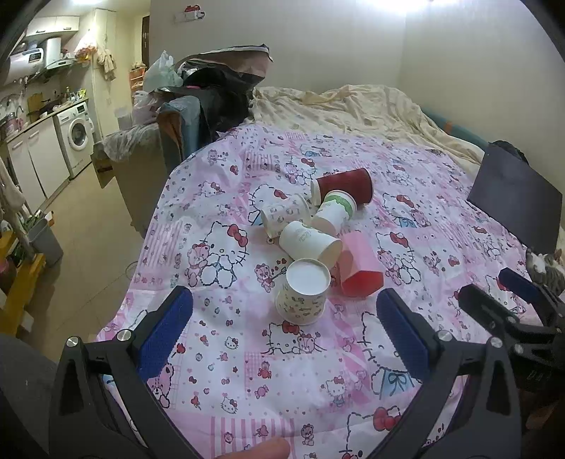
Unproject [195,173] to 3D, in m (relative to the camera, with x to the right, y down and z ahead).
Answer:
(-0.211, -0.126, 0.475)

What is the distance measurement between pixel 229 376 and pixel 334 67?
184.8 cm

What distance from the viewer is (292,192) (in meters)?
0.513

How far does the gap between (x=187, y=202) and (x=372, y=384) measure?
17.62 inches

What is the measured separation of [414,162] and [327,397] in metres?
0.868

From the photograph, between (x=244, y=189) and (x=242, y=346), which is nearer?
(x=242, y=346)

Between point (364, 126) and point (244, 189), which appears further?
point (364, 126)

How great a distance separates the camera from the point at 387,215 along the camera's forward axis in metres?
0.475

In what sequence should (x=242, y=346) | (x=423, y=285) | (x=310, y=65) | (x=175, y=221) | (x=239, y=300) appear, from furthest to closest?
(x=310, y=65) > (x=175, y=221) > (x=423, y=285) > (x=239, y=300) > (x=242, y=346)

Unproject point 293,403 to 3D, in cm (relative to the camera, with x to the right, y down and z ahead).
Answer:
(1.0, 18.4, 17.1)

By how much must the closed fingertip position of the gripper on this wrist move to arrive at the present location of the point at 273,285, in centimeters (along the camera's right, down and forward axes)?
(-1.6, 5.4, 18.7)

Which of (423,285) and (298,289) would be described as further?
(423,285)

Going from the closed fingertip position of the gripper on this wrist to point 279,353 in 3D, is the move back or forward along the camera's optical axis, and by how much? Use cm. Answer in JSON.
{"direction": "forward", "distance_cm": 10.0}

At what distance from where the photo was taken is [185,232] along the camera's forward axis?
0.362 metres

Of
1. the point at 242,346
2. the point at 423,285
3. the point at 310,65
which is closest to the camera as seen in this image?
the point at 242,346

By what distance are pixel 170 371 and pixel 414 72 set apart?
6.923 ft

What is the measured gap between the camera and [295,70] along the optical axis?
1330 mm

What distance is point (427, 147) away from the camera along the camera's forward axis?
931 mm

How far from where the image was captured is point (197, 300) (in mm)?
265

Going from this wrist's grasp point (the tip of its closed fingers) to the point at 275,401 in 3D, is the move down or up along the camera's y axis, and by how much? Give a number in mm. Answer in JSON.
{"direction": "down", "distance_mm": 147}

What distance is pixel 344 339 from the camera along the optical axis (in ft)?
0.828

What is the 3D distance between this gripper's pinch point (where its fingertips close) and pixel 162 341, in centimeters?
7.9

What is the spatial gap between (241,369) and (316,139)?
847 mm

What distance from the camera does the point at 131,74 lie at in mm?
2042

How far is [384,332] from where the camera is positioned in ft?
0.830

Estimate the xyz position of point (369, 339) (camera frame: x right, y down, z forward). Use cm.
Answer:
(11.4, 15.0, 24.6)

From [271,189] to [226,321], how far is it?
316mm
